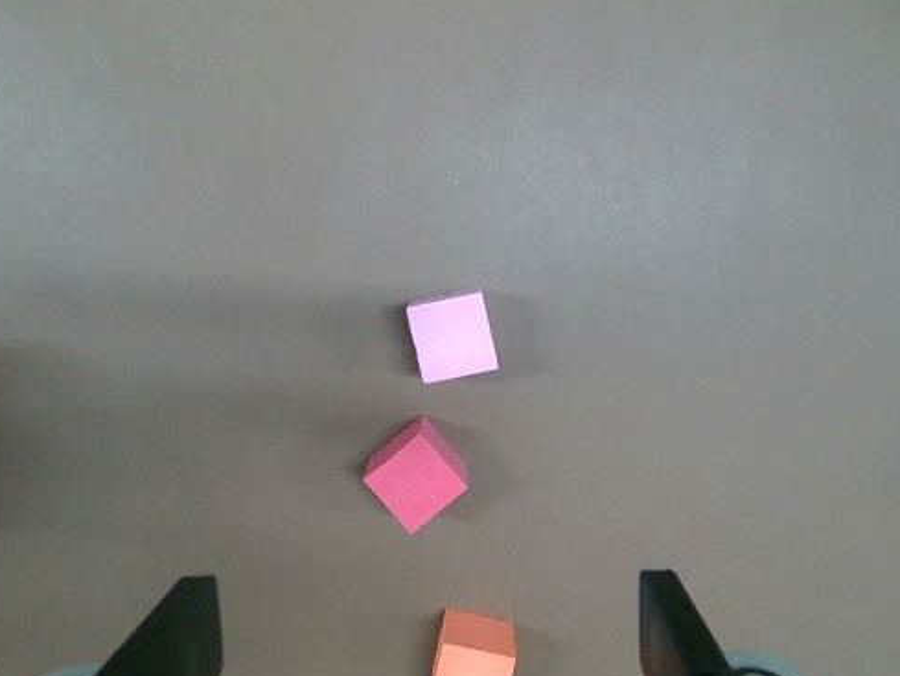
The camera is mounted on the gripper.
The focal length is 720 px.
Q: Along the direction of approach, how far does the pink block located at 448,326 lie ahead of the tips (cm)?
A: 38.5 centimetres
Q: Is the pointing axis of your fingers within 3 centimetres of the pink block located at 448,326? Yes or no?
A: yes
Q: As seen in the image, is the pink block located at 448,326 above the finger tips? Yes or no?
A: yes
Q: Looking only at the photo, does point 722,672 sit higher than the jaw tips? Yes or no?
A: no
